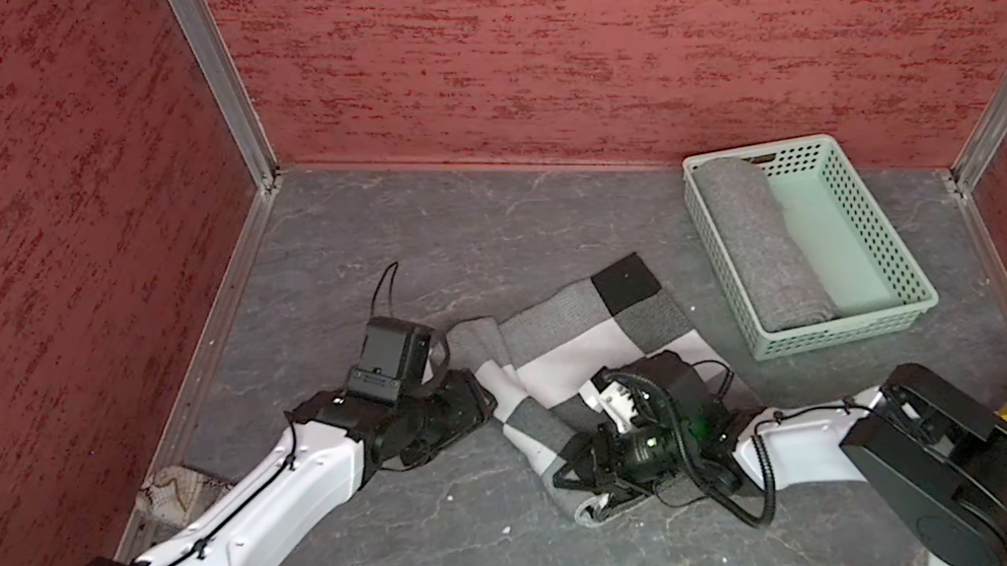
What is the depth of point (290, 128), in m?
1.211
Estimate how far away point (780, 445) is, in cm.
63.7
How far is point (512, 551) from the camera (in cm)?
85.0
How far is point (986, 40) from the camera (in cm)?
107.4
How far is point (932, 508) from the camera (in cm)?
49.5
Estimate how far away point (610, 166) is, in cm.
125.8
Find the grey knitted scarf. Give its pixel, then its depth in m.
(742, 197), 1.088 m
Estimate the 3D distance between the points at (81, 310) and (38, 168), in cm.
16.7
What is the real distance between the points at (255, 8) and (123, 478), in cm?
64.1
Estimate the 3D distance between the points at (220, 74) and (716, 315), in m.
0.812
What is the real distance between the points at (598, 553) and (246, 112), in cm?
85.2
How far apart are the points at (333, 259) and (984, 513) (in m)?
0.916
